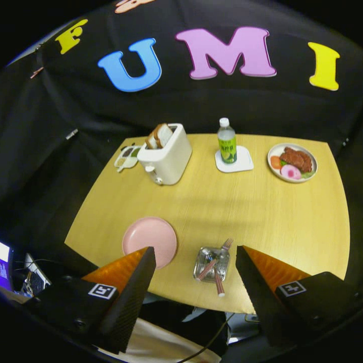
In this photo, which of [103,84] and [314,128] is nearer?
[314,128]

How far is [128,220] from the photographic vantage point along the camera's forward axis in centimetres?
59.7

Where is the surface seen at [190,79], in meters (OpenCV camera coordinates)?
(0.025, -0.505, 0.582)

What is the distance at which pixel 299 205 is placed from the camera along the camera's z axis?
1.399ft

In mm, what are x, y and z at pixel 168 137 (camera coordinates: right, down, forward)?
(-48, -188, 593)

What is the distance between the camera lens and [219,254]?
392 millimetres

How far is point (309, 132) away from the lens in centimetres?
62.5

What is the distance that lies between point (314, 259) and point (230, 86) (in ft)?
2.578

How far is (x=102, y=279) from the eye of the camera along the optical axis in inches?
3.29

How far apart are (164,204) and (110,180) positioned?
370 mm

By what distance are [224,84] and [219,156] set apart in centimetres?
36.2

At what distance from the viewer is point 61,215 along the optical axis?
921 millimetres

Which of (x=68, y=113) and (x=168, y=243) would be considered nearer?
(x=168, y=243)

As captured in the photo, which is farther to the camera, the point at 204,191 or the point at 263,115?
the point at 263,115

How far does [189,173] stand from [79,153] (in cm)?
88.3

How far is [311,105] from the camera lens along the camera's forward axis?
491 millimetres

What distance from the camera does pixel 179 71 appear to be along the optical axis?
55.6cm
